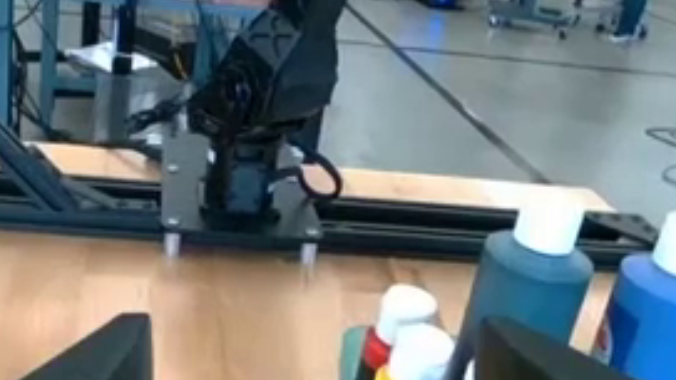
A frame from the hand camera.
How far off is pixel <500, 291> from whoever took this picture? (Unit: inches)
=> 15 inches or so.
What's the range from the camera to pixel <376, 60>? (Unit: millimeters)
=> The depth is 4749 millimeters.
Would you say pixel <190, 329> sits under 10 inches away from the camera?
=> no
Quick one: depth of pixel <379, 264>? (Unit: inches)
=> Estimated at 26 inches.
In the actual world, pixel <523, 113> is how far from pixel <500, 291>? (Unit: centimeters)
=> Approximately 400 centimeters.
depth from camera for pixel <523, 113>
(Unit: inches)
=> The camera is 167 inches from pixel <523, 113>.
